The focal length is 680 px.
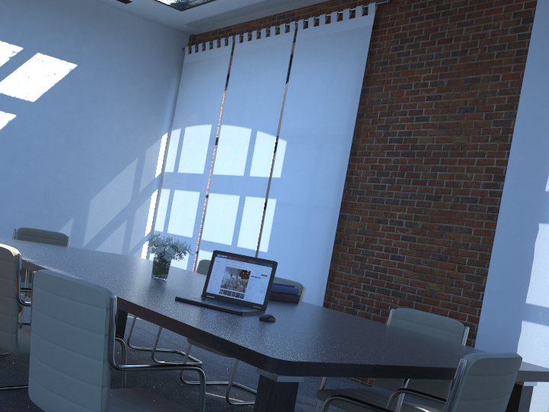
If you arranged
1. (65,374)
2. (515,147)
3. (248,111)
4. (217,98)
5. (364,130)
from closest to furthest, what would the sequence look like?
1. (65,374)
2. (515,147)
3. (364,130)
4. (248,111)
5. (217,98)

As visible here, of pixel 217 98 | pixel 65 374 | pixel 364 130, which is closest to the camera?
pixel 65 374

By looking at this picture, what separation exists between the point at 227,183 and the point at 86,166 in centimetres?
211

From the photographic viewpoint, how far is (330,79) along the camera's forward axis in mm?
7431

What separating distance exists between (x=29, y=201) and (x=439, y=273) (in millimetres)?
5496

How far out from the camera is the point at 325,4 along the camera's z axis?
7889 mm

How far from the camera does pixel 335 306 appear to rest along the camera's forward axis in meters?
6.88

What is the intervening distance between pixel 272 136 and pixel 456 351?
5.05 m

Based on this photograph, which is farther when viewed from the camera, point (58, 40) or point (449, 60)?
point (58, 40)

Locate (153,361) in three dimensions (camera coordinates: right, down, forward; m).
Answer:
(-1.04, 1.34, 5.74)

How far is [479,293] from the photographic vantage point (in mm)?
5645

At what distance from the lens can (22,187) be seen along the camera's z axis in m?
8.75

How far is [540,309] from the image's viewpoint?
5128 mm

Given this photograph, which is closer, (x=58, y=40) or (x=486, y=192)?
(x=486, y=192)

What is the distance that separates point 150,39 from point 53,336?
308 inches

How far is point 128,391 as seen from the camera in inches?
118

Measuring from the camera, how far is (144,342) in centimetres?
658

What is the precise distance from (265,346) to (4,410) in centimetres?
205

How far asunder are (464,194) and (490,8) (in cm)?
164

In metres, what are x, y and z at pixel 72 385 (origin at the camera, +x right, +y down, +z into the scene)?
(-0.76, 0.67, 2.48)

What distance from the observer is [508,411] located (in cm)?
327

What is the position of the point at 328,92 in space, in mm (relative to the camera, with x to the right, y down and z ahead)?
(579, -1224, 7425)

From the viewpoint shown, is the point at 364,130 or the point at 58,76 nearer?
the point at 364,130
